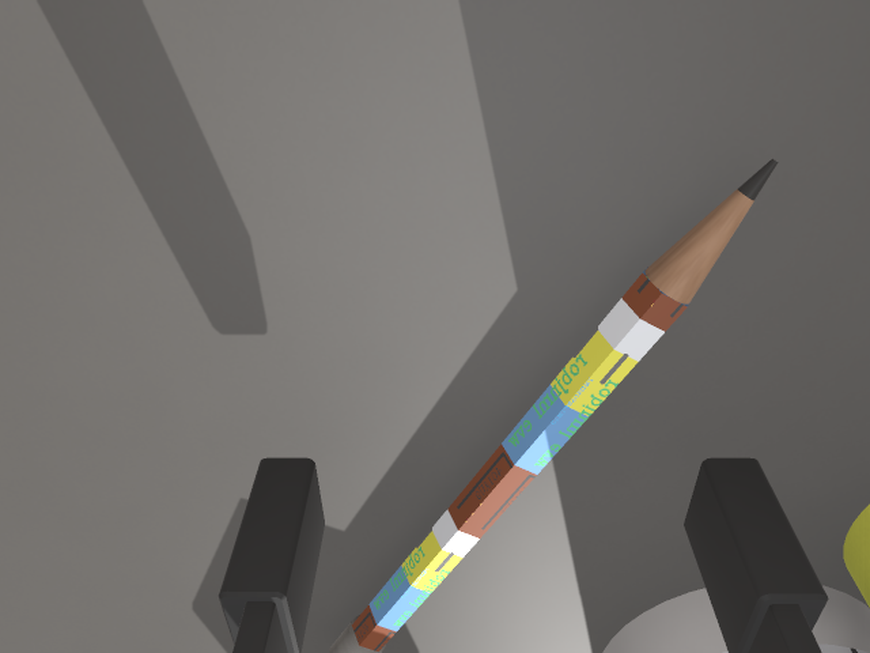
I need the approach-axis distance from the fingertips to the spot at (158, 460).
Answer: about 14 mm
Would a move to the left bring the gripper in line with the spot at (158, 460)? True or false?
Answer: true
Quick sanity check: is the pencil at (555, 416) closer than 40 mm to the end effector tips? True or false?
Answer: true
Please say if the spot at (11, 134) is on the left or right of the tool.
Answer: left
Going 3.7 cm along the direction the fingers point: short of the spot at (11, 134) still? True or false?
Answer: false
